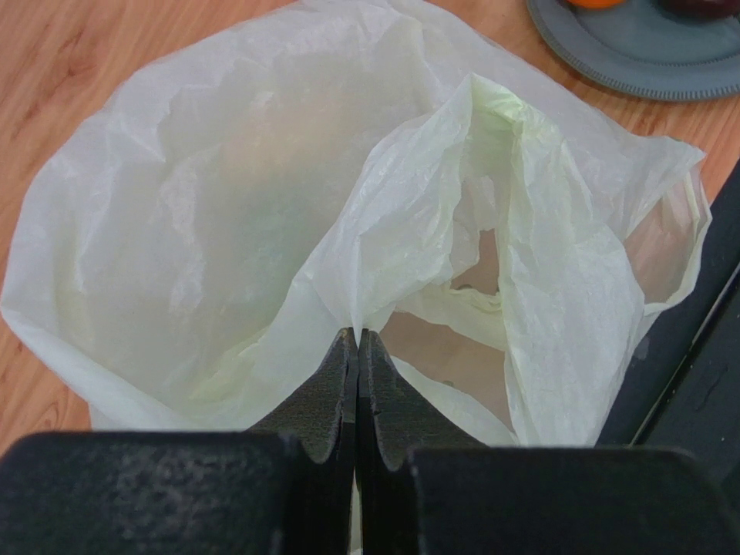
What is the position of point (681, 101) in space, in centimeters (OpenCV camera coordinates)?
(22.1, -12.5, 35.7)

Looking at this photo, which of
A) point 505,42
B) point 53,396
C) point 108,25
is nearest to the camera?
point 505,42

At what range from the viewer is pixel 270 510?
0.031 metres

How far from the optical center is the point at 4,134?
494 mm

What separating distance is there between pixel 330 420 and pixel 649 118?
374mm

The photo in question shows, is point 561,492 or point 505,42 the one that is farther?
point 505,42

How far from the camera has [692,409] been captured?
331mm

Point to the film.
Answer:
(357,335)

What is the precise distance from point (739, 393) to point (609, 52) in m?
0.249

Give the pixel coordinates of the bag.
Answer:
(324, 208)

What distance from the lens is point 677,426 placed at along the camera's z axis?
33.2cm

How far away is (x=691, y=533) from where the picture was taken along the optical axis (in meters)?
0.031

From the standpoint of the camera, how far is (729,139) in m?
0.348

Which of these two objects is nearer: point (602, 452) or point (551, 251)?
point (602, 452)

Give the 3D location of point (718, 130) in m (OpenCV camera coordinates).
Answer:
(0.243, -0.102, 0.351)

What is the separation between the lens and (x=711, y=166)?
0.349 meters

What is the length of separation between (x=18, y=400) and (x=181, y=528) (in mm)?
531

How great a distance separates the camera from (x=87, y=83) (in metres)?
0.479

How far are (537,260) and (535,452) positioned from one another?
13.8cm
